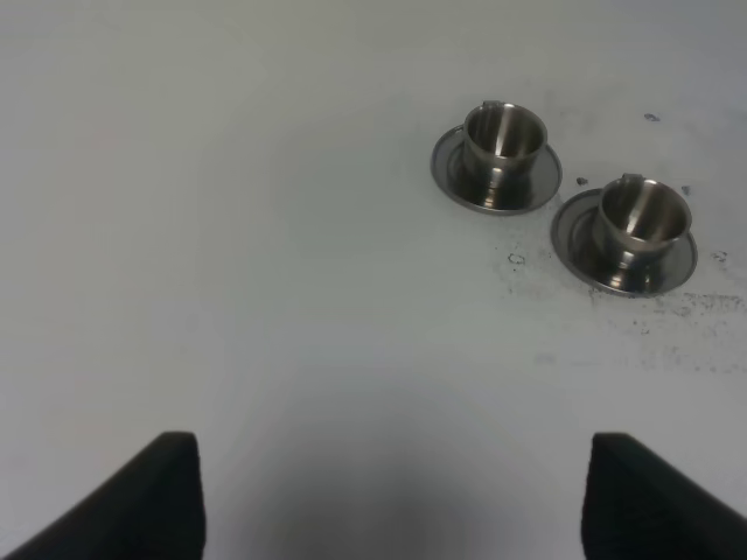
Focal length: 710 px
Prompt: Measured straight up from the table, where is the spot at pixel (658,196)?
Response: 38 mm

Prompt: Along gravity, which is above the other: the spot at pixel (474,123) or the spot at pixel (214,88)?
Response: the spot at pixel (474,123)

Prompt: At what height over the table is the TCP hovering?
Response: 236 mm

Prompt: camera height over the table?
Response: 351 mm

